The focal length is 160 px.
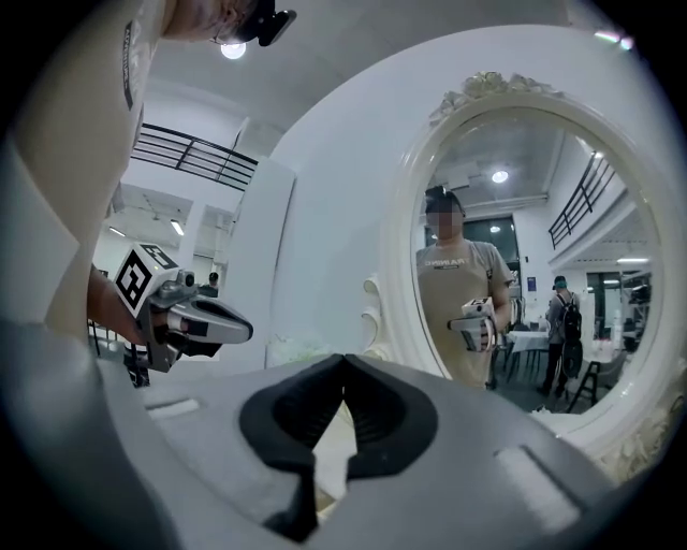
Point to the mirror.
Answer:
(515,270)

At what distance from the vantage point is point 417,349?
221mm

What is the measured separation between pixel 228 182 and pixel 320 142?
2818mm

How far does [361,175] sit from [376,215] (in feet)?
0.61

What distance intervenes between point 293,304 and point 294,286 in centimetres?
7.8

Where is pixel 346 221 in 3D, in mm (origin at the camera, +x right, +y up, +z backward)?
(6, 167, -495)

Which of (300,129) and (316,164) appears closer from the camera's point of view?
(316,164)

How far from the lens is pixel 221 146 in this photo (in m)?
2.25

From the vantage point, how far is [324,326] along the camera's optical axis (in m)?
0.48

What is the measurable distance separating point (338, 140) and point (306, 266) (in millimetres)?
637

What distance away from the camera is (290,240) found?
80.3 centimetres

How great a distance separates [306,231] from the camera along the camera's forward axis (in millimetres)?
685

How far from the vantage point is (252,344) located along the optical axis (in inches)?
29.69

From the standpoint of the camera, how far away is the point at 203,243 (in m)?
3.40

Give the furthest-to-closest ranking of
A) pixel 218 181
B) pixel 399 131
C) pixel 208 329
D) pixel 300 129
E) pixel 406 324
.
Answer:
1. pixel 218 181
2. pixel 300 129
3. pixel 399 131
4. pixel 406 324
5. pixel 208 329

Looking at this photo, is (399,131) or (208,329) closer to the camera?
(208,329)

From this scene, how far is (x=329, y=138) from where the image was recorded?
0.74 m

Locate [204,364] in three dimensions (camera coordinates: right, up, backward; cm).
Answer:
(-67.2, -43.3, -57.2)
